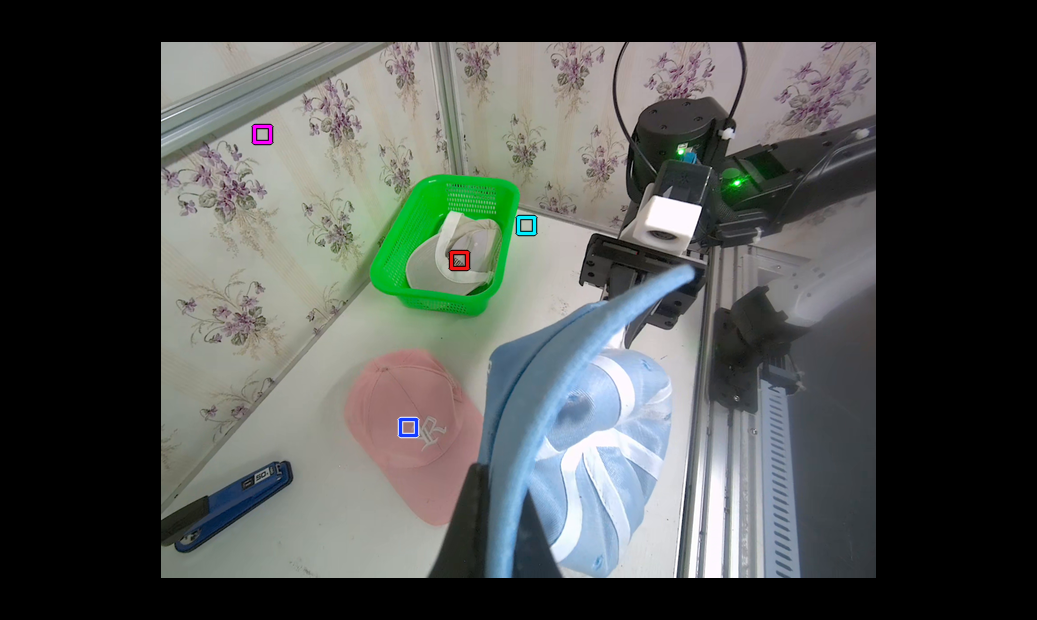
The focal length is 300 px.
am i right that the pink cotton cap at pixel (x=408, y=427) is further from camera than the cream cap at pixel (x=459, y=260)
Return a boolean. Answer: False
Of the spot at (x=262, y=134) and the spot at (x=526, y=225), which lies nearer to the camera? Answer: The spot at (x=262, y=134).
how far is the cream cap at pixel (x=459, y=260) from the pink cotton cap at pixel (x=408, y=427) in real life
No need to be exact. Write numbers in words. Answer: Three hundred seventy-five millimetres.
